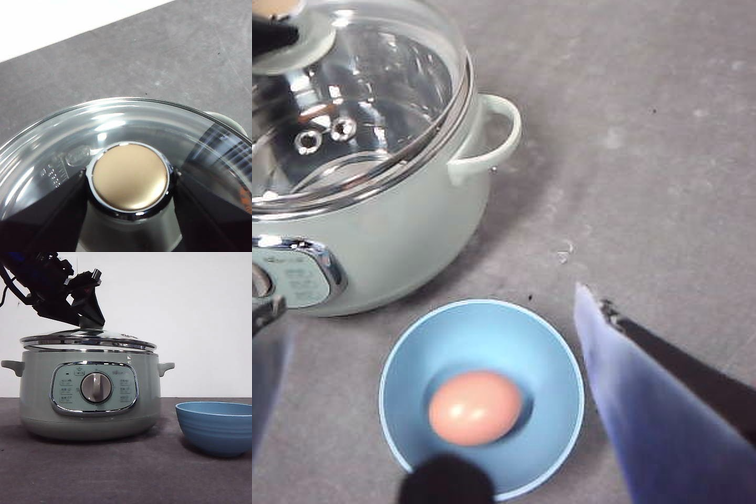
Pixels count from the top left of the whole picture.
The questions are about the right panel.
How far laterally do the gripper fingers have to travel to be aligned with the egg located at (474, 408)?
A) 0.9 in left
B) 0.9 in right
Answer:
B
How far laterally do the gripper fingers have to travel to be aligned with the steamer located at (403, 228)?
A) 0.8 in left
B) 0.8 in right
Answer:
A
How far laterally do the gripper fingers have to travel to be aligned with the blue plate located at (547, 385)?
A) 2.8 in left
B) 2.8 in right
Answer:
B
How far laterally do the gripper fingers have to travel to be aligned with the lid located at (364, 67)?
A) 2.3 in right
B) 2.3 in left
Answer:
B
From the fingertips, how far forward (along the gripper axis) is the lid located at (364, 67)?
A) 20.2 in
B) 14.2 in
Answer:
B
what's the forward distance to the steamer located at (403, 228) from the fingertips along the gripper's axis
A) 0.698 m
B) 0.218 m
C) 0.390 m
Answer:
B
